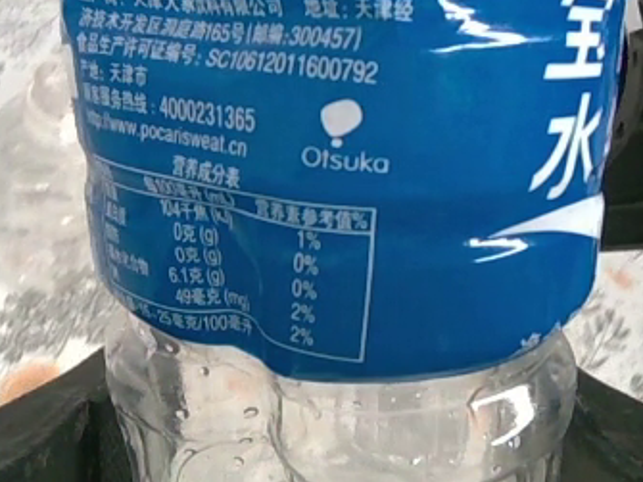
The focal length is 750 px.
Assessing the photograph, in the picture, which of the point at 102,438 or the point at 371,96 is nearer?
the point at 371,96

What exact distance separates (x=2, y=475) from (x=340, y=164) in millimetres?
45

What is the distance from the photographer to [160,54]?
7.1cm

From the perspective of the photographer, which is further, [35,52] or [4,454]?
[35,52]

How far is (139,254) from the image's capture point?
0.261ft

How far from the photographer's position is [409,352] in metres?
0.07

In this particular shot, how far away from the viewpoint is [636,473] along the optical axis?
73 mm

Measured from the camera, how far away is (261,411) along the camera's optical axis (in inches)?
3.60

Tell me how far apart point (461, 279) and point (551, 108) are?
0.060 feet

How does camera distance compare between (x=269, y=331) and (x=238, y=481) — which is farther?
(x=238, y=481)

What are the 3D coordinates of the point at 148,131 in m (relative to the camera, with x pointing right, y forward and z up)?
(-0.017, 0.074, 0.011)

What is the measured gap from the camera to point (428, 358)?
0.07 meters

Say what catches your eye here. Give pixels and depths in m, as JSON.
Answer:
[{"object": "blue-labelled bottle", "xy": [336, 121], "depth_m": 0.066}]

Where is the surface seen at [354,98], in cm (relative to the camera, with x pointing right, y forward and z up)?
(0.3, 6.5, 1.2)

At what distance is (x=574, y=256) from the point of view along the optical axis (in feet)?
0.26

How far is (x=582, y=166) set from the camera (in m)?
0.08

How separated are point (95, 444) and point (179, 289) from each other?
0.03 metres

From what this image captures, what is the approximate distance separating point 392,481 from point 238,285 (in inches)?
1.33
